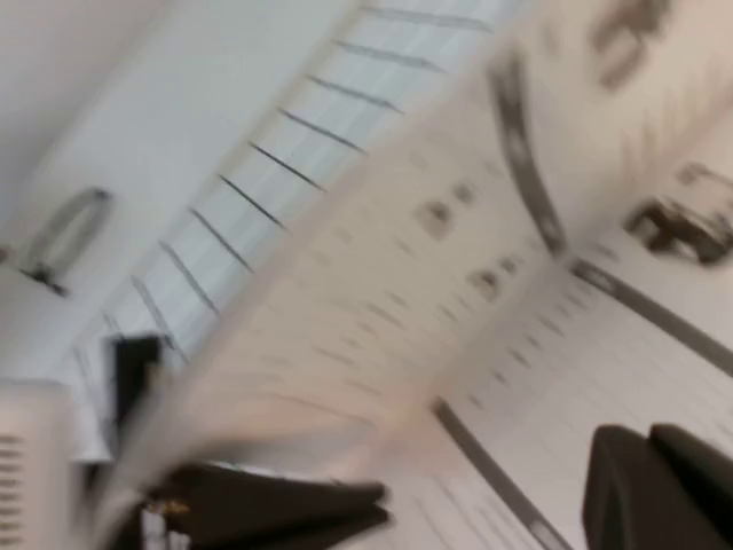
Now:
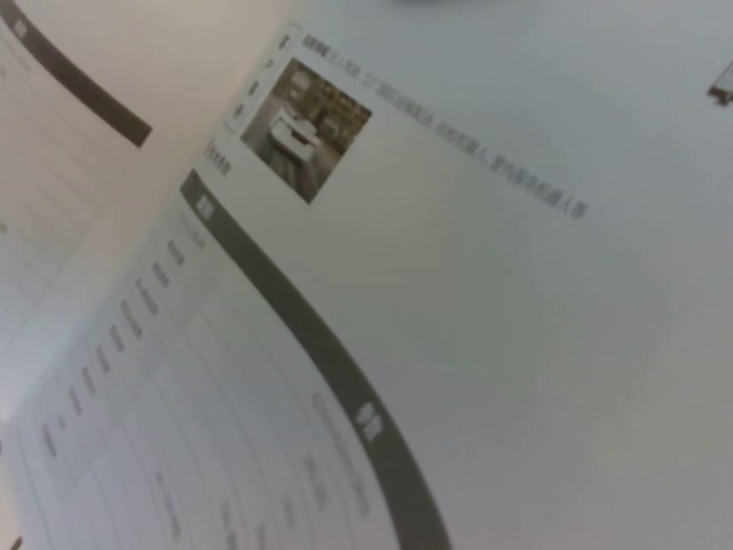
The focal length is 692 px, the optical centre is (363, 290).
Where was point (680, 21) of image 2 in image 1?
out of view
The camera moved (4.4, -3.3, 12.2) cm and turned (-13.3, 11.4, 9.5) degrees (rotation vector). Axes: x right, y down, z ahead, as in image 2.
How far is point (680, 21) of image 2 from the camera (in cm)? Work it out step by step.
In image 1: out of view, so can't triangulate
Depth ≈ 13.8 cm
